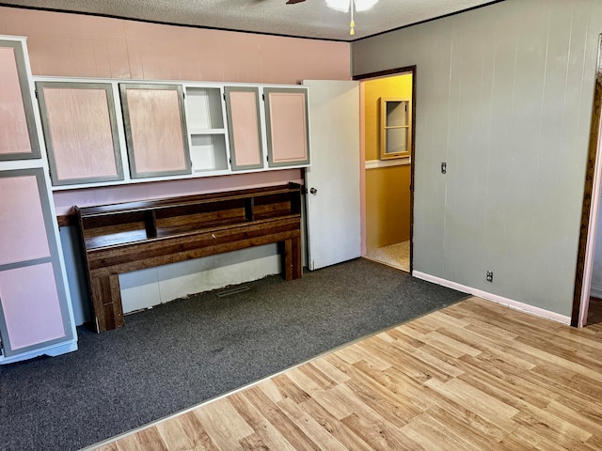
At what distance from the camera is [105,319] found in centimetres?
323

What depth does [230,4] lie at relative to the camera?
9.70 feet

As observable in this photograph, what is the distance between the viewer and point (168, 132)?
3297mm

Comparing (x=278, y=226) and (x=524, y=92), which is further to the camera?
(x=278, y=226)

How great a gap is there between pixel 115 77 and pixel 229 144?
1016 mm

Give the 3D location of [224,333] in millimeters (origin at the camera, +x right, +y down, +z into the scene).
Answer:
(-589, 827, 3156)

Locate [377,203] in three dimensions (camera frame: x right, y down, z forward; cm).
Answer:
(95, -27, 510)

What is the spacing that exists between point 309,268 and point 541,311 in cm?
218

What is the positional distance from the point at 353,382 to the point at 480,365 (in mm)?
828

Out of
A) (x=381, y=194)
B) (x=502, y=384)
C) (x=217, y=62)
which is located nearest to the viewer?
(x=502, y=384)

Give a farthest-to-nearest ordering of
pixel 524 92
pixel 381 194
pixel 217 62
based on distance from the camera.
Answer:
pixel 381 194 > pixel 217 62 > pixel 524 92

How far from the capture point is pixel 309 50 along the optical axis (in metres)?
4.21

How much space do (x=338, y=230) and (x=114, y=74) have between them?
2.61 m

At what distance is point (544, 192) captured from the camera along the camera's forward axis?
3.06 m

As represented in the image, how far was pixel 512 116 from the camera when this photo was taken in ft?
10.4

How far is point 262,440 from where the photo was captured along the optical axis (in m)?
2.05

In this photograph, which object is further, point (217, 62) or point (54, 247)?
point (217, 62)

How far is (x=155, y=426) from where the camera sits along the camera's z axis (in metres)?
2.18

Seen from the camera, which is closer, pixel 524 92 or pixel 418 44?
pixel 524 92

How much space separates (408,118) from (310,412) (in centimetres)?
399

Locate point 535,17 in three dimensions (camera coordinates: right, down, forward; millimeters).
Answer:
(1671, -1483, 2926)

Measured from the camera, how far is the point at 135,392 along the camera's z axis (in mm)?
2469

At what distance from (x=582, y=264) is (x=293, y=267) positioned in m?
2.44
